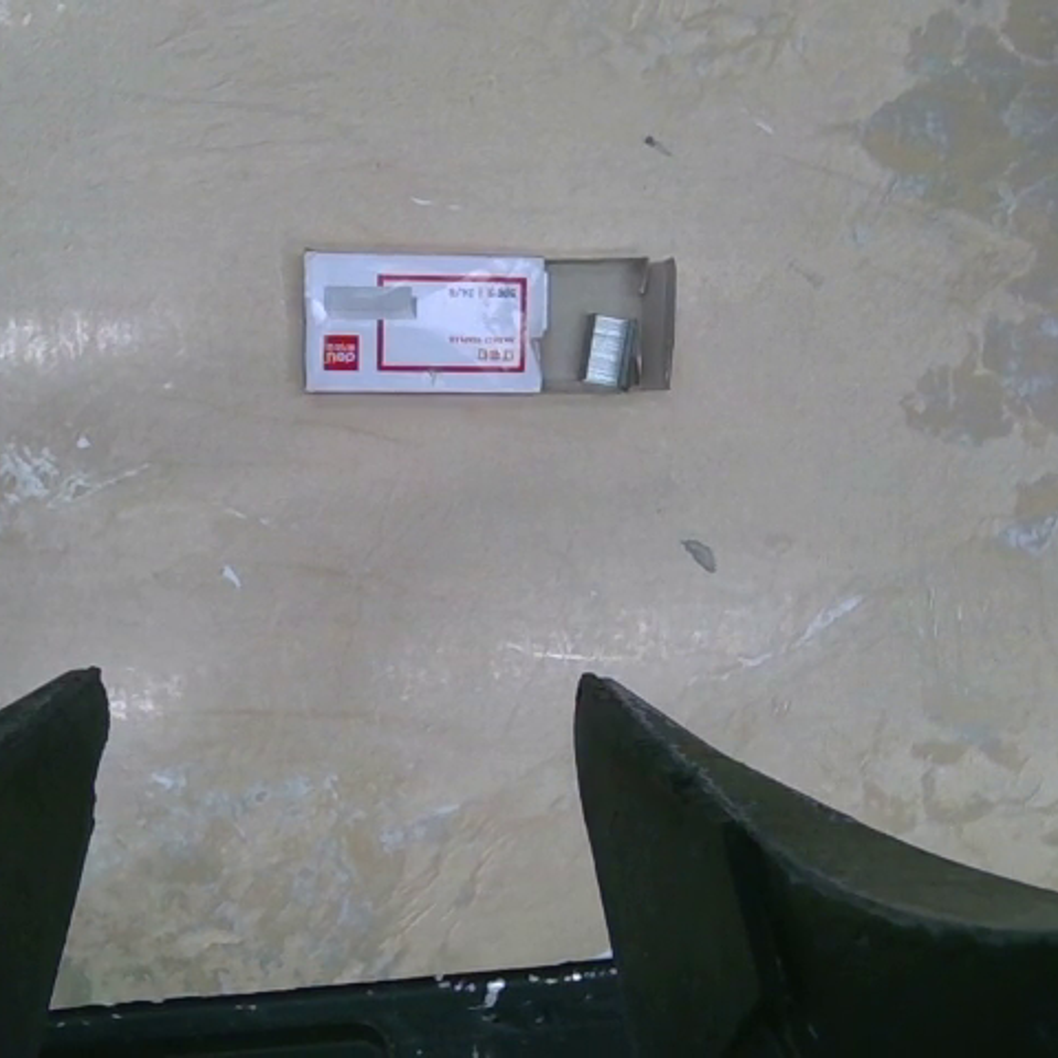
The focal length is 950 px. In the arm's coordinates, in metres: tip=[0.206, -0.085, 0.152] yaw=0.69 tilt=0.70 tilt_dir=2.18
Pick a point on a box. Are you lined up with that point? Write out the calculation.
Box: at (426, 320)
Spot straight below the gripper: (328, 548)
Error right in the picture ≈ 0.028 m
Error up in the picture ≈ 0.068 m
Picture right, in the arm's axes = (cos(yaw), sin(yaw)) = (cos(0.69), sin(0.69)) = (0.771, 0.637)
Picture up, in the arm's axes = (-sin(yaw), cos(yaw)) = (-0.637, 0.771)
Move = error right × picture right + error up × picture up = 0.028 × (0.771, 0.637) + 0.068 × (-0.637, 0.771) = (-0.022, 0.070) m
Goal = tip + move = (0.206, -0.085) + (-0.022, 0.070) = (0.184, -0.015) m
Distance to move = √((-0.022)² + 0.070²) = 0.073 m
Lined up (within 0.02 m)? 0.073 ≥ 0.02, so no
